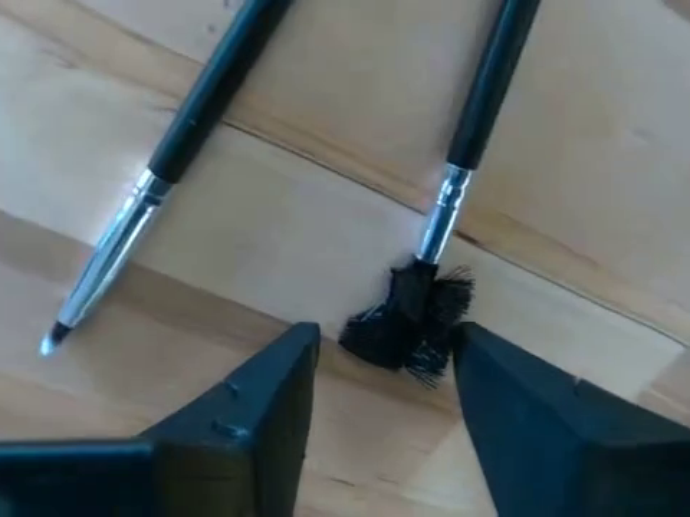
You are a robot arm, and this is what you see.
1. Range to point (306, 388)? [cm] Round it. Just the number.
9
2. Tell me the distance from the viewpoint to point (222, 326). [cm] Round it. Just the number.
10
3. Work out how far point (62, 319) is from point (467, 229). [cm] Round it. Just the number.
8
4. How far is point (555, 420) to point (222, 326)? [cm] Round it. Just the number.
6
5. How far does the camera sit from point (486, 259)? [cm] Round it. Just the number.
9
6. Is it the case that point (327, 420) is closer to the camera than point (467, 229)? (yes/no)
no
